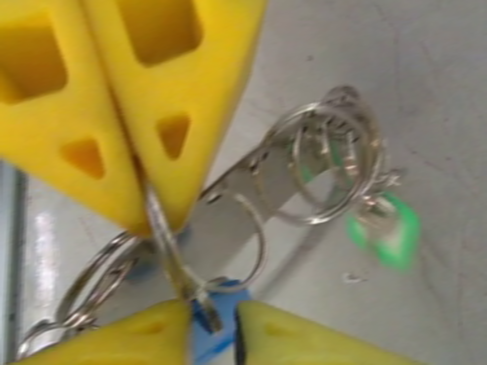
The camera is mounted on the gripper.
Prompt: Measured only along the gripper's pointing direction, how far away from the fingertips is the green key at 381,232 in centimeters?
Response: 14.4cm.

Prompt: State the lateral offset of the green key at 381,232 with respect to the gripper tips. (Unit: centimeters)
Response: Right by 8.7cm.

